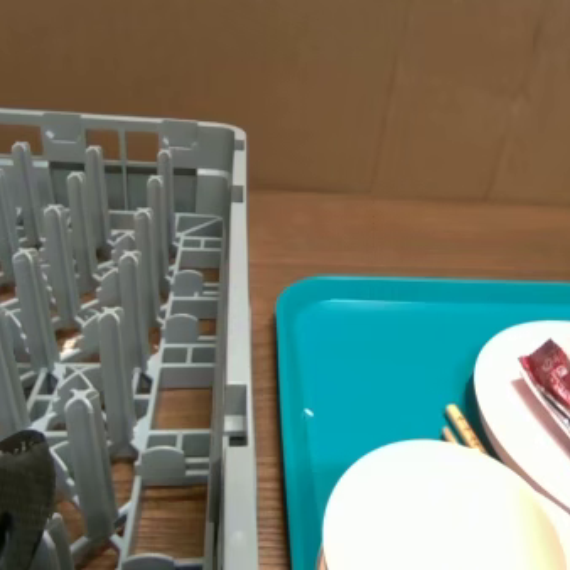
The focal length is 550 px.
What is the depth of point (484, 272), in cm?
50.4
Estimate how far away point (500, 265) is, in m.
0.520
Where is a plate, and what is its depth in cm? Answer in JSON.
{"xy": [430, 510], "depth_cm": 17.5}
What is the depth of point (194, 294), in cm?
38.9
